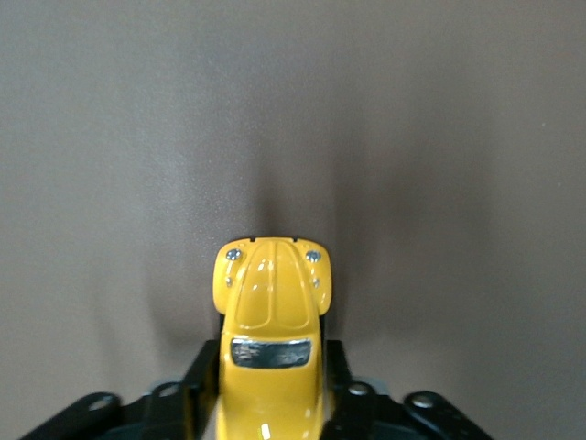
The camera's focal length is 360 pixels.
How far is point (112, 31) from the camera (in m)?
0.140
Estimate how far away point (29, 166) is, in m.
0.145
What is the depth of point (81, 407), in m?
0.105
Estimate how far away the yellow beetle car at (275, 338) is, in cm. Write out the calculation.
Real size ≈ 3.8 cm
Endpoints: (221, 338), (320, 338)
Size in pixels = 320 − 221 = 99 px
Depth = focal length × real size / size in pixels = 360 × 3.8 / 99 = 13.8 cm
